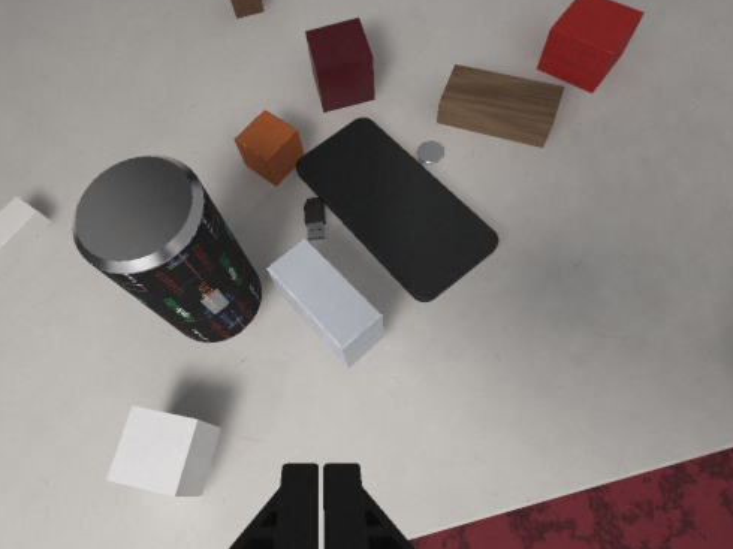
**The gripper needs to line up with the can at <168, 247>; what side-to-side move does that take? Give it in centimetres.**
6.9 cm to the left

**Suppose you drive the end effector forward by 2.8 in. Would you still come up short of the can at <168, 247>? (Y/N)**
Y

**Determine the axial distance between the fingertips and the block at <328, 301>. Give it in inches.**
6.5 in

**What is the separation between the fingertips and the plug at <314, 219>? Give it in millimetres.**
249 mm

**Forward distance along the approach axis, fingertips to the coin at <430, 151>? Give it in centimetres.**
28.8 cm

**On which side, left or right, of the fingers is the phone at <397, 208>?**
right

